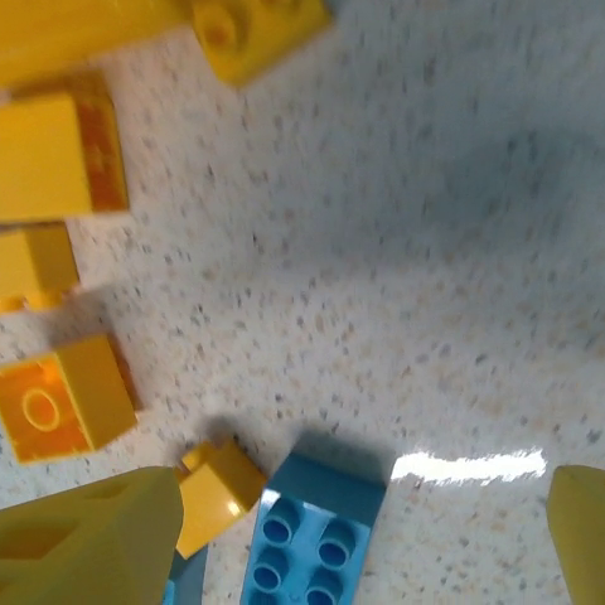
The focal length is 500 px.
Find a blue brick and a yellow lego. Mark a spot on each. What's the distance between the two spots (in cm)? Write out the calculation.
Blue brick: pixel (319, 511), depth: about 13.1 cm
Yellow lego: pixel (61, 402), depth: about 14.4 cm
Difference across the image: about 8.1 cm
Depth difference = 14.4 - 13.1 = 1.3 cm
Total distance = sqrt(difference across the image^2 + depth difference^2) = sqrt(8.1^2 + 1.3^2) = 8.2 cm
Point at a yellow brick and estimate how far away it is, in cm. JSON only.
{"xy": [14, 270], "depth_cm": 14.5}
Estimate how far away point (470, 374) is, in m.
0.131
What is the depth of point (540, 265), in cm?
12.1
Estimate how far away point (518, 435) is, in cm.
13.1
